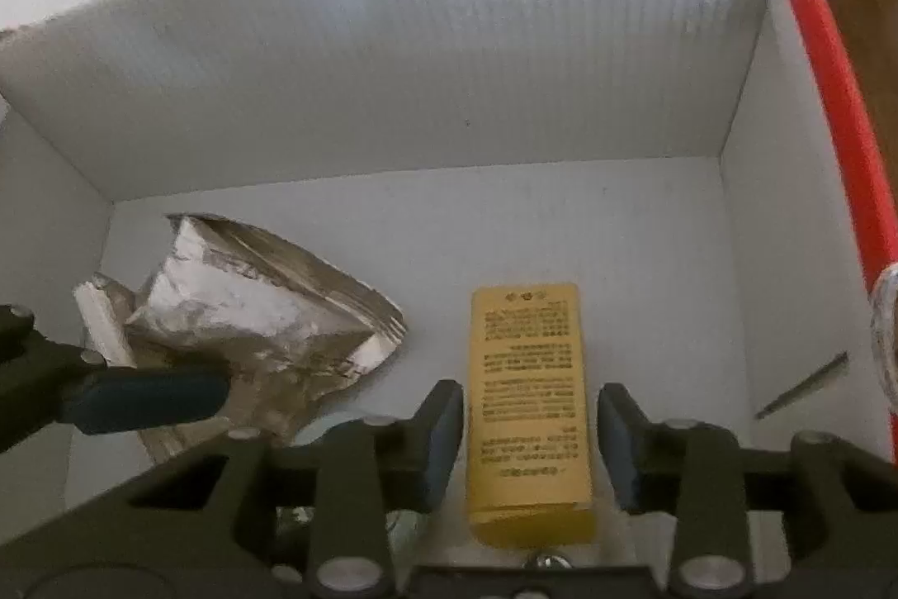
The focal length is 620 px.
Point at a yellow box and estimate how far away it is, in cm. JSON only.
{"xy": [530, 459], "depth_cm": 13.3}
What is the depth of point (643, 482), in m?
0.096
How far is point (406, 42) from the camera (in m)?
0.178
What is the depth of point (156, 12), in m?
0.155
